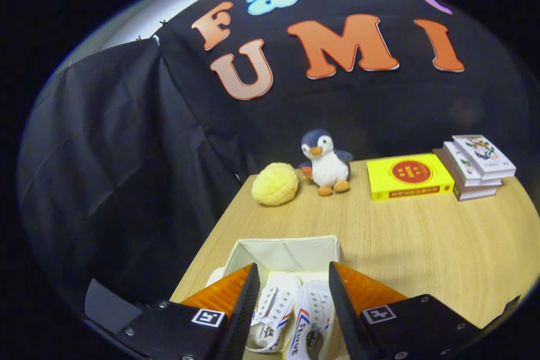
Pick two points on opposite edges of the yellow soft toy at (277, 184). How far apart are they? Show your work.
Real size ≈ 15.3 cm
Edge pixels: (252, 184), (298, 184)
Apparent size = 298 - 252 = 46 px
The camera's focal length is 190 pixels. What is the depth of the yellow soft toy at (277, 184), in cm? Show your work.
Depth = focal length * real size / apparent size = 190 * 15.3 / 46 = 63.2 cm
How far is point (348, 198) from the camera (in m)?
0.573
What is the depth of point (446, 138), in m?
0.556
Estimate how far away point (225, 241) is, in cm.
61.2
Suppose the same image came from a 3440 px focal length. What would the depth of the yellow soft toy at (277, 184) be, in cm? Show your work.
Depth = focal length * real size / apparent size = 3440 * 15.3 / 46 = 1144.2 cm
